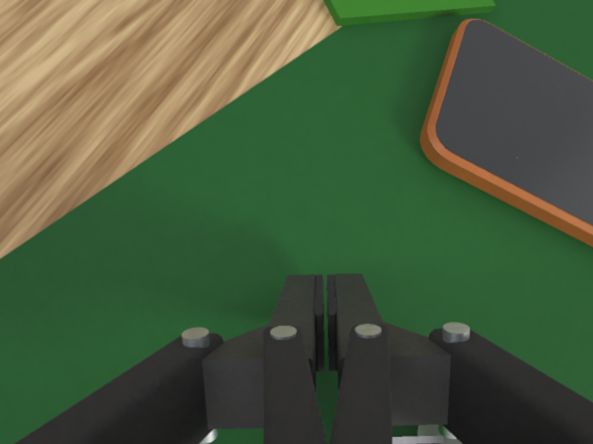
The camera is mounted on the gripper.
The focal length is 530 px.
Query: would 0.05 meters of forward travel leave the gripper short of the phone
Result: Yes
Query: What is the vertical displacement of the phone from the gripper axis in the gripper's frame? Use a full sentence.
Result: The end-effector-frame vertical offset from the gripper line to the phone comes out to 0.025 meters up.
Query: Relative to where the hand is now, is the phone left or right? Use a full sentence.
Result: For alignment with the phone, the direction of travel is right.
Query: How much should the hand move in the plane at right angles to the fingers to point right at the surface at x=513, y=160? Use a full sentence.
Result: To center the surface at x=513, y=160 on the tool axis, the gripper moves 0.061 meters to the right and 0.028 meters up.
Query: Homework: in the wrist camera image, how far above or below the gripper axis is the surface at x=381, y=194? Use a full sentence.
Result: The up/down offset of the surface at x=381, y=194 from the tool axis, in the gripper's own frame, is 0.019 meters up.
Query: Is the surface at x=324, y=127 less than 0.08 meters from the gripper's fingertips?
Result: Yes
